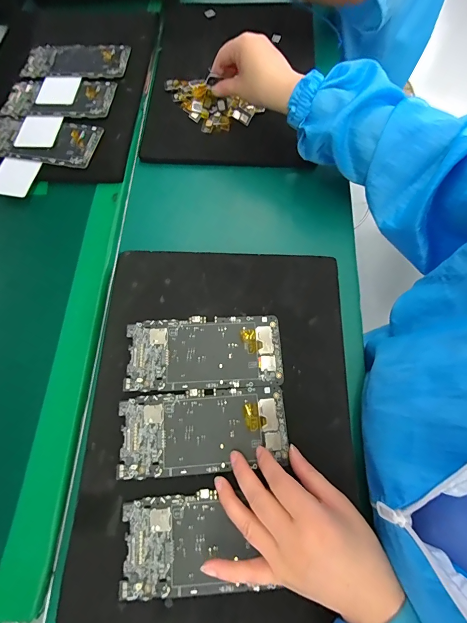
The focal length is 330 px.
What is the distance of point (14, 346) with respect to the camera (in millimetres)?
382

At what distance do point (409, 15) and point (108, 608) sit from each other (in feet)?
3.062

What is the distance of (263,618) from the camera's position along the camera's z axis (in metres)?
0.277

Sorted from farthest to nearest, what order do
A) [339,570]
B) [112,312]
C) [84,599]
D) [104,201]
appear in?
[104,201] > [112,312] > [84,599] > [339,570]

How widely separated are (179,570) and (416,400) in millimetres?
237

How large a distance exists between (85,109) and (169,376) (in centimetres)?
39.7

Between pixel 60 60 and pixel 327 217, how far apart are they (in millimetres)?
465

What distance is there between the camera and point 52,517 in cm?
30.7

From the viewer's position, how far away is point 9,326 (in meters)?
0.387

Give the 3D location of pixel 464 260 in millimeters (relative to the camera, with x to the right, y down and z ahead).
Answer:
(183, -41, 261)

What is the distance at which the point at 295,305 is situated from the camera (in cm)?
35.6

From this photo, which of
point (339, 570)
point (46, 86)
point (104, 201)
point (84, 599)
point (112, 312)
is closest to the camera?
point (339, 570)

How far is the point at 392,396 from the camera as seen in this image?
272 mm

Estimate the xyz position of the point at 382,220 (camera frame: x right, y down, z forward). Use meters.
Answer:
(0.167, -0.101, 0.368)

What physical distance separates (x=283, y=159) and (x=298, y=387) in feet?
1.008

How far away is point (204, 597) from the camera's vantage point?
0.271m

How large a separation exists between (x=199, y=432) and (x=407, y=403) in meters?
0.181

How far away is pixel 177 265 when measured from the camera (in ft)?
1.222

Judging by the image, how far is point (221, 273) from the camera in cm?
36.8

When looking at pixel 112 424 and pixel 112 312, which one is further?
pixel 112 312

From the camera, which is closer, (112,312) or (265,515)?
(265,515)

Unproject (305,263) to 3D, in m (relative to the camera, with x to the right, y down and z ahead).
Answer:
(0.081, -0.054, 0.375)

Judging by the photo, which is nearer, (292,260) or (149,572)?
(149,572)
